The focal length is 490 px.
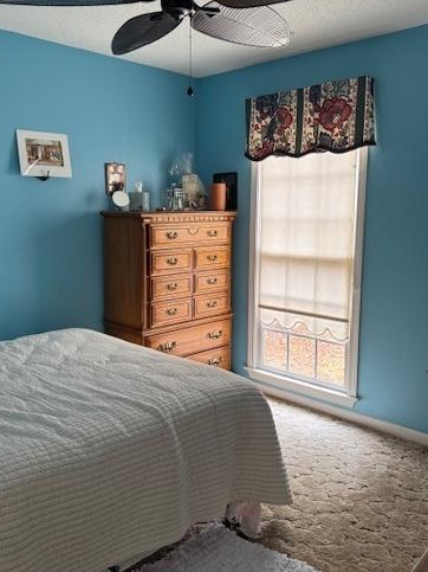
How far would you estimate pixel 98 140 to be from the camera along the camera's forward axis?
3559 millimetres

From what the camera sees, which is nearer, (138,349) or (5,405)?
(5,405)

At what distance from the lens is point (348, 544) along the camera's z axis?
7.33 ft

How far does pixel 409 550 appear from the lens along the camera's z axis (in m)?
2.20

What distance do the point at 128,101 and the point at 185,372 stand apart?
2343 millimetres

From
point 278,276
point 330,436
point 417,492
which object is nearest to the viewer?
point 417,492

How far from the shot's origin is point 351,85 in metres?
3.22

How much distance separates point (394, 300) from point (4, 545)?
103 inches

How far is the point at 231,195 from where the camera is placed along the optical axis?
13.3 ft

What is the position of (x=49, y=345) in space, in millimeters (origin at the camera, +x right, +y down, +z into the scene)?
(-916, 327, 2723)

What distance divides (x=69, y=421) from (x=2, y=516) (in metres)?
0.42

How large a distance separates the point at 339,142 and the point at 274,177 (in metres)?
0.62

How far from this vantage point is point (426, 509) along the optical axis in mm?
2500

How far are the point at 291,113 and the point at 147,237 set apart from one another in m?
1.37

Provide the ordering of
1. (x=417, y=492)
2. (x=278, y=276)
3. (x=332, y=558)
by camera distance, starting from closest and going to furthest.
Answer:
(x=332, y=558), (x=417, y=492), (x=278, y=276)

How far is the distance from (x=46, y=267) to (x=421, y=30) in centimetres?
279

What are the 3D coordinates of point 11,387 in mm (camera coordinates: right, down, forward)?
(-867, 433, 2096)

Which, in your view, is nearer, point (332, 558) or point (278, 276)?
point (332, 558)

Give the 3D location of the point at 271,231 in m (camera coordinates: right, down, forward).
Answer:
(0.45, -0.43, 3.87)

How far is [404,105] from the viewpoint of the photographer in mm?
3057

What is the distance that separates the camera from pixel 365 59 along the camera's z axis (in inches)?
126

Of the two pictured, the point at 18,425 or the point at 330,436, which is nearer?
the point at 18,425

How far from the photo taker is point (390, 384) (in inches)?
130
